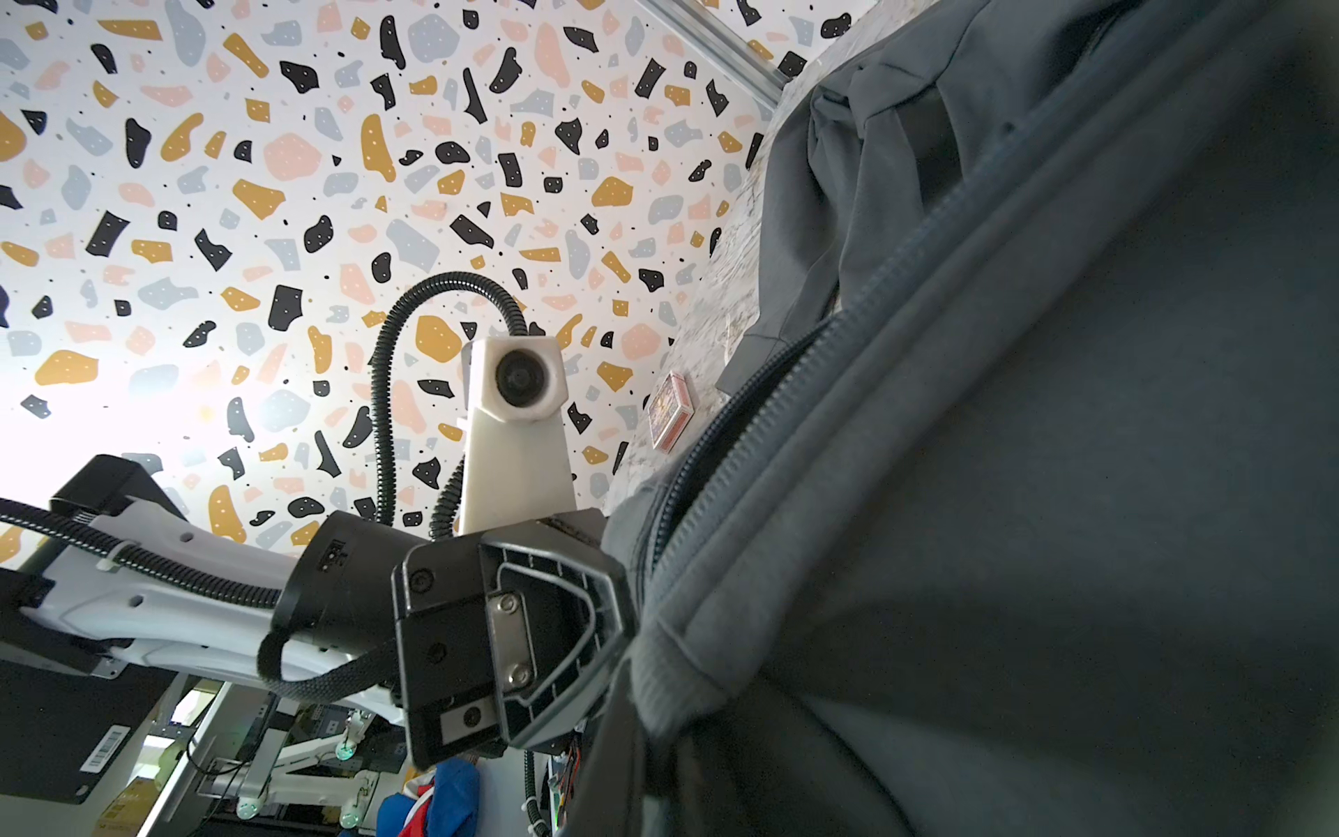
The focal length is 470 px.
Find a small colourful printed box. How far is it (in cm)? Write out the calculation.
Position in the image: (671, 405)
Edge pixels: (652, 439), (686, 383)
Size in the image = √((686 − 652)² + (439 − 383)²) = 66 px
Real size ≈ 7.1 cm
Depth = focal length × real size ÷ size in the image = 470 × 7.1 ÷ 66 = 50.6 cm
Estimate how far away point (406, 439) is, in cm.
67.3
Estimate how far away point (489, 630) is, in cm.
16.6
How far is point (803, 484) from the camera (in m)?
0.074
